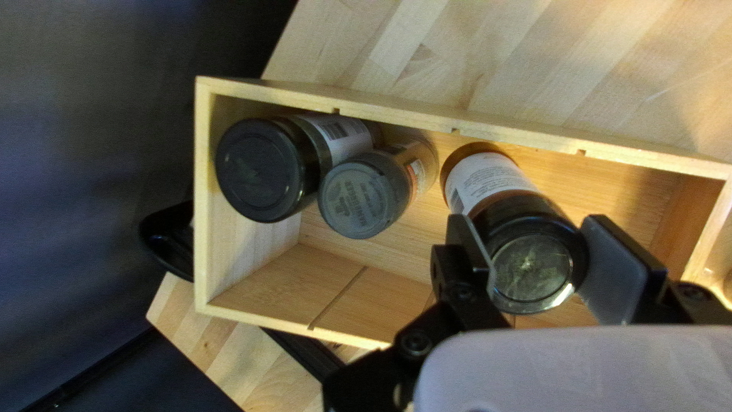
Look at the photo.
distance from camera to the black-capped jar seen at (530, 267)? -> 15.0 centimetres.
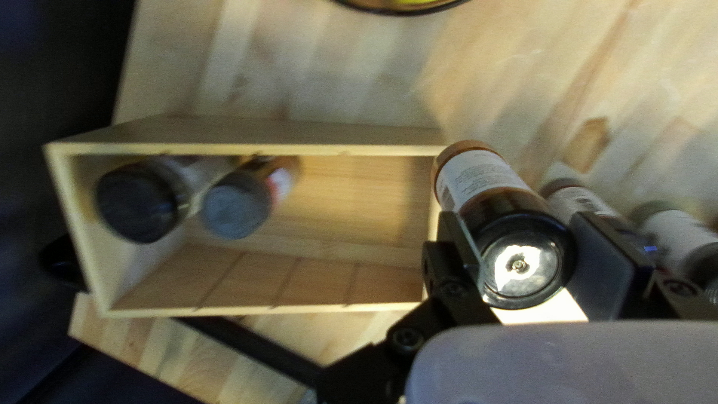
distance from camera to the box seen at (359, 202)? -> 37.6 centimetres.
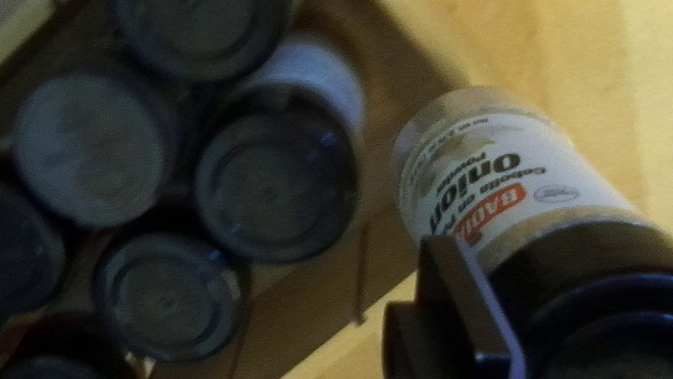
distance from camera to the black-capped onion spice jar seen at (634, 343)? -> 13.9 centimetres.
